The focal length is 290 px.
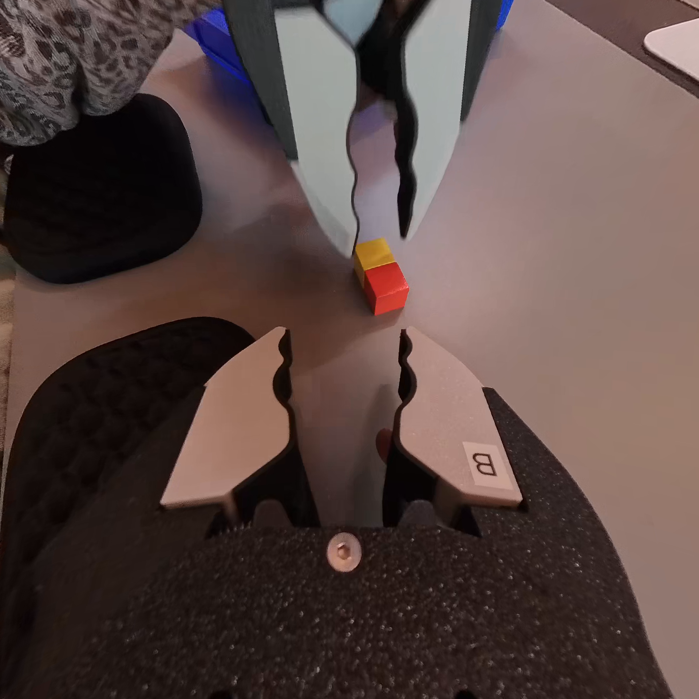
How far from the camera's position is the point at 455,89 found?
121 mm

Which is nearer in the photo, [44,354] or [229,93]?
[44,354]

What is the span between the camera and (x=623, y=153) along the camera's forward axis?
23.3 cm

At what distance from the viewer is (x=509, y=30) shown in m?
0.31

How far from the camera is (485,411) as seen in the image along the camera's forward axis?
8.4 centimetres

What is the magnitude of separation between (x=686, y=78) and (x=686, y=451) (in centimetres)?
35.5

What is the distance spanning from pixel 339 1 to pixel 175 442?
159 millimetres

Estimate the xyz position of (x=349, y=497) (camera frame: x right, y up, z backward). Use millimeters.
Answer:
(0, -72, -143)

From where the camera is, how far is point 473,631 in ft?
0.14

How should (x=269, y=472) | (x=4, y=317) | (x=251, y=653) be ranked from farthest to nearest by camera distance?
(x=4, y=317) > (x=269, y=472) > (x=251, y=653)

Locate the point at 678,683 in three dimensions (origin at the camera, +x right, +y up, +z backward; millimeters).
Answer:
(127, -129, -113)

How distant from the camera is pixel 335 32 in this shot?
0.324 feet

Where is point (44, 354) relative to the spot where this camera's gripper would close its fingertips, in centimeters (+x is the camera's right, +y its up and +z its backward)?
(-18.3, -1.1, -3.3)

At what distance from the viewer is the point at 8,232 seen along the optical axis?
0.631 feet

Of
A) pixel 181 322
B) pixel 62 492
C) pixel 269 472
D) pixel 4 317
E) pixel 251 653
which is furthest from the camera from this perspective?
pixel 4 317

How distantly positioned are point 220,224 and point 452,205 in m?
0.17

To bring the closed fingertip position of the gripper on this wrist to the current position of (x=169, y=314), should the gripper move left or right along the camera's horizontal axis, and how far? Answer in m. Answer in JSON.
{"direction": "left", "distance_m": 0.114}

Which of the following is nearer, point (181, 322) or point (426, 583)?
point (426, 583)

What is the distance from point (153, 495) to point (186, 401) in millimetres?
29

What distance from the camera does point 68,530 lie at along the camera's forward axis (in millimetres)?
121

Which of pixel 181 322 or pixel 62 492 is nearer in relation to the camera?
pixel 62 492

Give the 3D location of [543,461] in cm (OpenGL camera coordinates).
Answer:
(4.7, -2.7, -7.0)

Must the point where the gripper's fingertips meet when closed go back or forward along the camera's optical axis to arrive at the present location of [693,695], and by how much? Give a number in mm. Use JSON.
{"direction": "back", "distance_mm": 33}

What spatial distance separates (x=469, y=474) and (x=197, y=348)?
0.14 m

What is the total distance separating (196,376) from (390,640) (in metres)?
0.14

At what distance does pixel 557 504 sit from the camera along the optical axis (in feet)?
0.20

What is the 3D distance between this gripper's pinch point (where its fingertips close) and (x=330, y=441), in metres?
0.06
